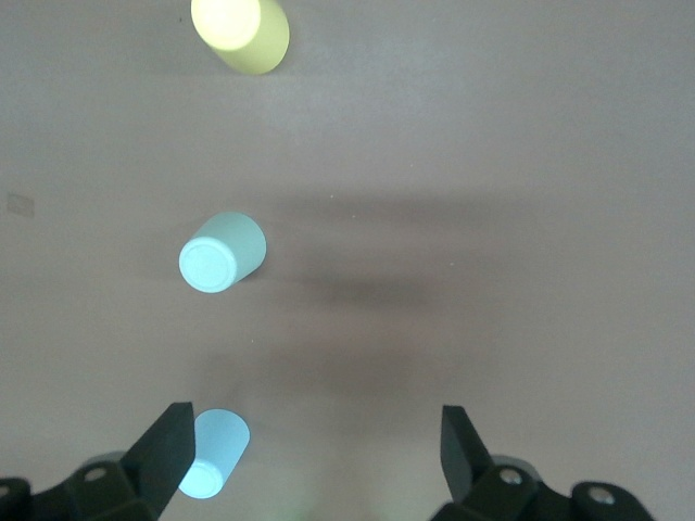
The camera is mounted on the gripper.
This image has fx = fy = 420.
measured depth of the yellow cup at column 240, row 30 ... 13 inches.
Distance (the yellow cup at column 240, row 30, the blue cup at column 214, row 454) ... 18 inches.
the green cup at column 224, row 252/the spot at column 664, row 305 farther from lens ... The spot at column 664, row 305.
